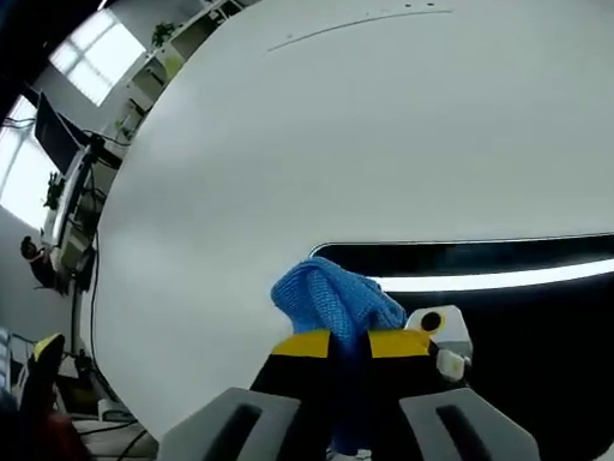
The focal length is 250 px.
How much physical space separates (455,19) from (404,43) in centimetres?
10.0

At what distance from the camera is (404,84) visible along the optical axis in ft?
0.608

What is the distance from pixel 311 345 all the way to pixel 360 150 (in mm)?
143

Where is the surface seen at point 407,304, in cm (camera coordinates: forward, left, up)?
(12.6, -5.4, -4.1)

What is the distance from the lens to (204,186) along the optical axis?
0.252 metres

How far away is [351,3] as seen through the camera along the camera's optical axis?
1.011 feet

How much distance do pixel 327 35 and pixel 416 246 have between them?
320 mm

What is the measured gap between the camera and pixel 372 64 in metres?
0.213

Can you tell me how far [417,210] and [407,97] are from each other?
106 mm

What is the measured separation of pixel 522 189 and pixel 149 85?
513.5 centimetres

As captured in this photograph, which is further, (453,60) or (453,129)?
(453,60)

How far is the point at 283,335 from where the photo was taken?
0.156 meters

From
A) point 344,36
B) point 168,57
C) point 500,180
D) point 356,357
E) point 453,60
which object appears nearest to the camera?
point 356,357

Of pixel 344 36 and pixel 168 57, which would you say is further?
pixel 168 57

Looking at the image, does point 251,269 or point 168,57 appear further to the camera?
point 168,57

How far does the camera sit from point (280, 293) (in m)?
0.124

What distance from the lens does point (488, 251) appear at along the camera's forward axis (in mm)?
113

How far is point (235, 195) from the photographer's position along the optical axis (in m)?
0.222

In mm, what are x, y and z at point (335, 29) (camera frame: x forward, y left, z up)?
(278, -32, 290)

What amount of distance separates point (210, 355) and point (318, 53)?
349 millimetres

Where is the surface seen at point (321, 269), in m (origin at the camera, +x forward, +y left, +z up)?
(0.114, -0.007, -0.018)

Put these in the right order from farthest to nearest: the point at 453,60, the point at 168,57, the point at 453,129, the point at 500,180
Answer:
the point at 168,57
the point at 453,60
the point at 453,129
the point at 500,180

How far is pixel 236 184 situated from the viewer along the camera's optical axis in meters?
0.227
